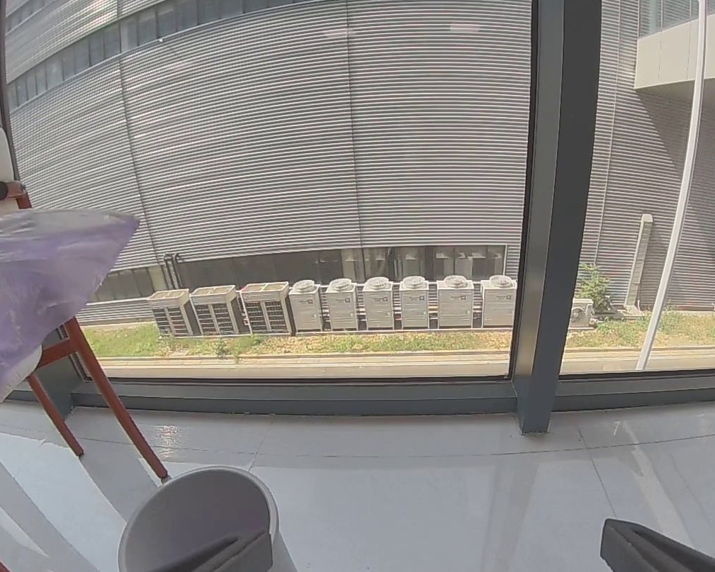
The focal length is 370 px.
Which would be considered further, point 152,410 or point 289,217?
point 152,410

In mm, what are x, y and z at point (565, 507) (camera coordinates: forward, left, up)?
(548, -390, -423)

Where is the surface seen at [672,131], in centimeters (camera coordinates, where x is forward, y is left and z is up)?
(61.0, -66.7, 38.1)

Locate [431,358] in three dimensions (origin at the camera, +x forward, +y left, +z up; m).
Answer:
(0.927, -0.190, -0.185)

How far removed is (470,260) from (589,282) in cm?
30.2

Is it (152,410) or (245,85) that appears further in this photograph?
(152,410)

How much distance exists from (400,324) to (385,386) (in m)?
0.168

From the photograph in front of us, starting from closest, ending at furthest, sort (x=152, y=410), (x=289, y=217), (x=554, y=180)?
1. (x=554, y=180)
2. (x=289, y=217)
3. (x=152, y=410)

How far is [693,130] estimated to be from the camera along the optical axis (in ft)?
1.954

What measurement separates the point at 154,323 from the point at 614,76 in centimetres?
131.2

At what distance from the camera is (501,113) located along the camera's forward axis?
26.86 inches

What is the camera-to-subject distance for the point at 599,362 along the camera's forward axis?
0.828m

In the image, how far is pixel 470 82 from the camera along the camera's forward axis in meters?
0.674

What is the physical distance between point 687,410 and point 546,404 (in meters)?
0.468

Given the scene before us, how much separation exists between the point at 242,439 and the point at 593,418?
2.941 feet

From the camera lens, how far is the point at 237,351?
102.8 centimetres

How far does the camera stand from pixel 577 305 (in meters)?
0.799

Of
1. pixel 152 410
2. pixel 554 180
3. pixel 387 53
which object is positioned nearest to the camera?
pixel 554 180

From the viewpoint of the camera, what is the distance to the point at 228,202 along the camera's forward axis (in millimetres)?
864

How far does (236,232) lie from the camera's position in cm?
89.2

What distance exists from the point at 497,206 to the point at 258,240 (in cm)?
55.0

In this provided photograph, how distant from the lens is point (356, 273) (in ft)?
2.889
